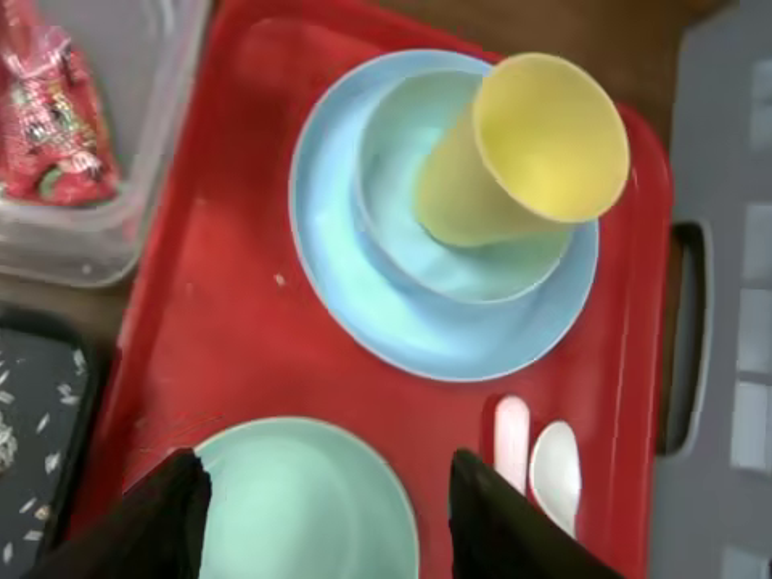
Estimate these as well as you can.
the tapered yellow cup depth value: 10 inches
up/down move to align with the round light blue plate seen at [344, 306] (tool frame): Down 2 inches
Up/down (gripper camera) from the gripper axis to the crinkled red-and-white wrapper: Up
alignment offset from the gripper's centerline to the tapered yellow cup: Right 4 inches, up 1 inch
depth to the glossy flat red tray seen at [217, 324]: 10 inches
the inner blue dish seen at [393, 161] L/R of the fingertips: Right
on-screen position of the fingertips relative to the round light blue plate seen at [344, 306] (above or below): Below
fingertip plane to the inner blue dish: 8 inches
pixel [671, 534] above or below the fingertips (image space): Below
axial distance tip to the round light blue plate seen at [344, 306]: 7 inches
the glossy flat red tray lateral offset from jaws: Left 2 inches
